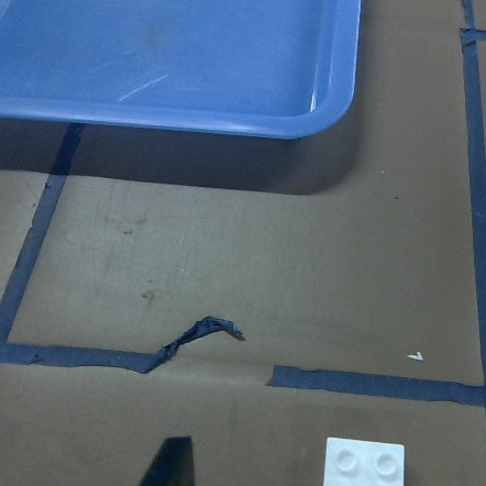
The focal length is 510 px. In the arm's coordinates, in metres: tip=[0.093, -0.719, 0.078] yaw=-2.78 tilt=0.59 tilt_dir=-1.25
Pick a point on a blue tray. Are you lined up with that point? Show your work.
Blue tray: at (223, 66)
Where the gripper would land: (336, 471)
Error right in the image ≈ -0.063 m
Error up in the image ≈ 0.244 m
Image right, in the arm's axes = (cos(yaw), sin(yaw)) = (cos(-2.78), sin(-2.78)) = (-0.935, -0.354)
Image up, in the arm's axes = (-sin(yaw), cos(yaw)) = (0.354, -0.935)
Move = error right × image right + error up × image up = -0.063 × (-0.935, -0.354) + 0.244 × (0.354, -0.935) = (0.145, -0.206) m
New position = tip + move = (0.093, -0.719) + (0.145, -0.206) = (0.238, -0.925) m
Distance to move = √(0.145² + (-0.206)²) = 0.252 m
Lined up (within 0.02 m)? 0.252 ≥ 0.02, so no
